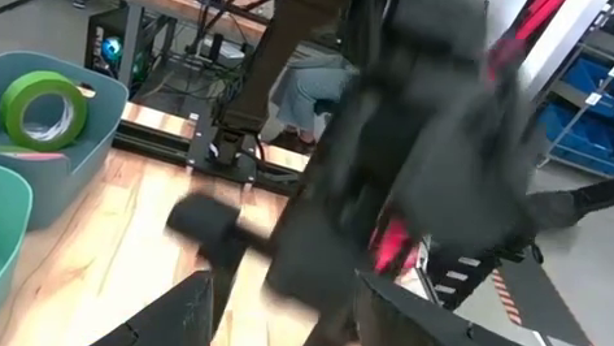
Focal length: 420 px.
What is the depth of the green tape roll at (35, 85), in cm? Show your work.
True span ≈ 11.9 cm
Edge pixels: (0, 111), (86, 111)
Apparent span = 86 − 0 = 86 px
Distance from the camera = focal length × true span / apparent span = 420 × 11.9 / 86 = 58.1 cm
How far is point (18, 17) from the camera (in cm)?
312.2
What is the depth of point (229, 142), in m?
0.726
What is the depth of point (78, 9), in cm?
365.1
